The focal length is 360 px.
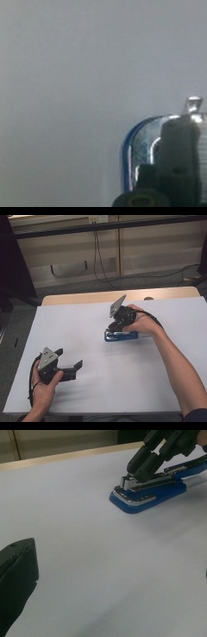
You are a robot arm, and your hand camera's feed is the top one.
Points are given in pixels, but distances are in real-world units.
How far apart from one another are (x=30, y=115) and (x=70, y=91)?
0.061ft

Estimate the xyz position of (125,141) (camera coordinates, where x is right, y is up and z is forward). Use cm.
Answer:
(0.9, -1.5, 14.6)

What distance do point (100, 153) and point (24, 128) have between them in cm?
3.3

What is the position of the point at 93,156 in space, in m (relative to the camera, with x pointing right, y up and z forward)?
(-0.003, -0.021, 0.148)

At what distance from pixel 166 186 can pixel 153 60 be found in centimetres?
9.9

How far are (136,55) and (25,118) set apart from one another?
0.054 meters

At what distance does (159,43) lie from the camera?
0.166m

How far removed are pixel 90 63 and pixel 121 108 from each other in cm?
2.6

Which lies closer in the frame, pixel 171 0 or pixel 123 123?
pixel 123 123

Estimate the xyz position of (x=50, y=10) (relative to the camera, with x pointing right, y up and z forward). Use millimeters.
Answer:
(-23, 43, 179)

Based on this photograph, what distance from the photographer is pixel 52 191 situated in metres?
0.145

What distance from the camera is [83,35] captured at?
0.563 ft

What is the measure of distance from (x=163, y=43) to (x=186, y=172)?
0.104m

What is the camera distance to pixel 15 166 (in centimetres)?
15.1

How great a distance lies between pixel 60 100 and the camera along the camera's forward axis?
0.525 ft

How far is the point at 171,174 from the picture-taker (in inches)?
2.83

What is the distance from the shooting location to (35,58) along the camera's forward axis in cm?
17.0

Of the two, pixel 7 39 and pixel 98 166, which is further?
pixel 7 39

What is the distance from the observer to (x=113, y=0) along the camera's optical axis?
0.584 feet

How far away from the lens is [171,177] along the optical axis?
0.234ft
